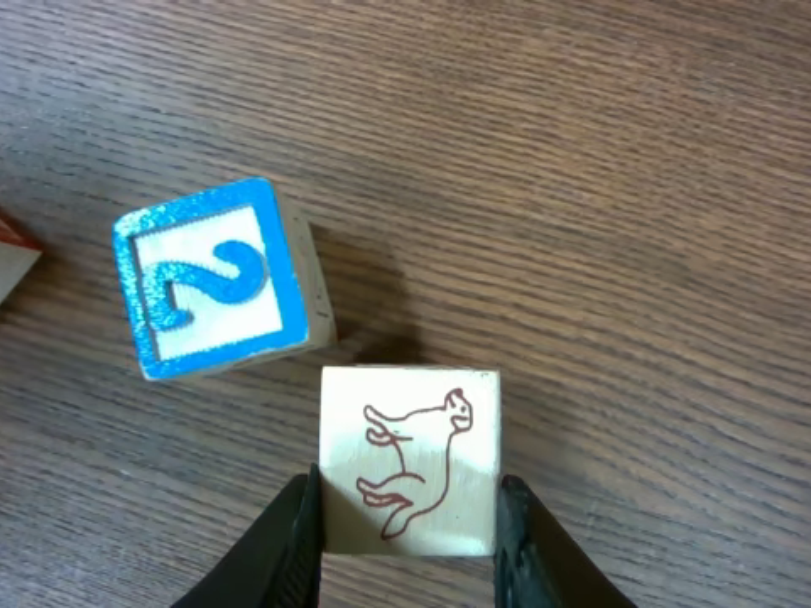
- I want a half-size crop that excludes the blue cube at [208, 279]. Which half do I discard, left or right?
= left
- If the two vertical halves of the frame changed places, would the blue cube at [208, 279] be found to the left of the centre line?
= no
- After rotating the image 180 degrees, would the blue cube at [208, 279] be shown higher than the pale horse cube at [409, 461]?
= no
